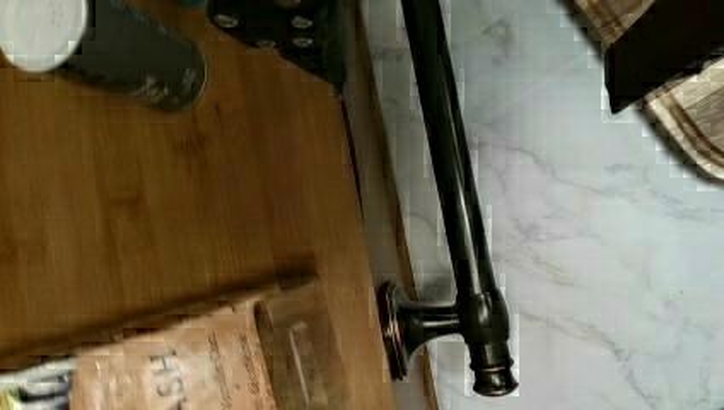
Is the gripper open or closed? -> Open
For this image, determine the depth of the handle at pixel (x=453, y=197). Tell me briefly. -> Close to 0.294 m.
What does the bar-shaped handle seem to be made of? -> It seems to be made of dark metal.
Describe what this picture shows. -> A dark bar handle is mounted on the edge of a wooden piece holding a dark container and a brown package, next to a pale marbled surface with part of a striped mat on it.
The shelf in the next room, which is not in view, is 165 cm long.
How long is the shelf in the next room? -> 165 cm
